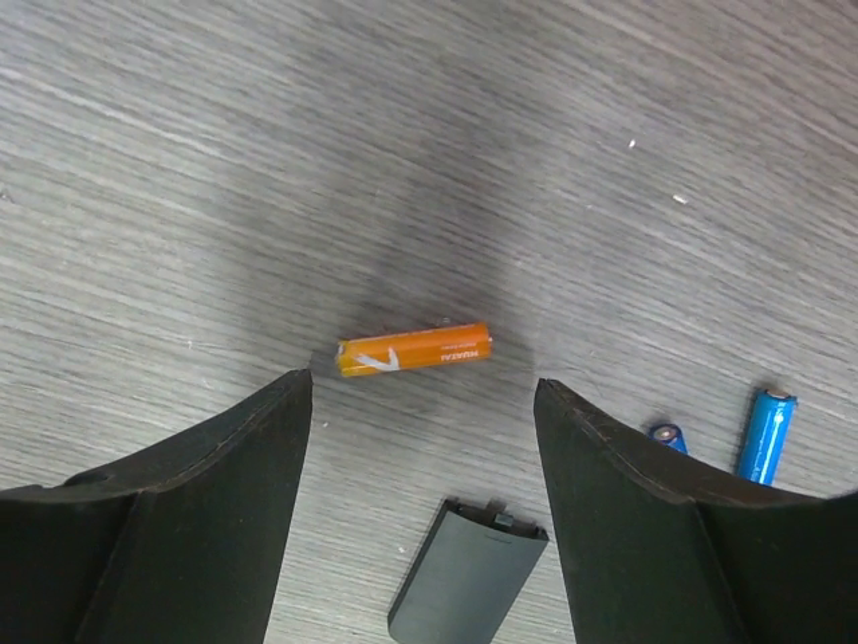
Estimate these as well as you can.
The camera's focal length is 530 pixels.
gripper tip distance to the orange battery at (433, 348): 13 mm.
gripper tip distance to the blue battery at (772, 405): 111 mm.
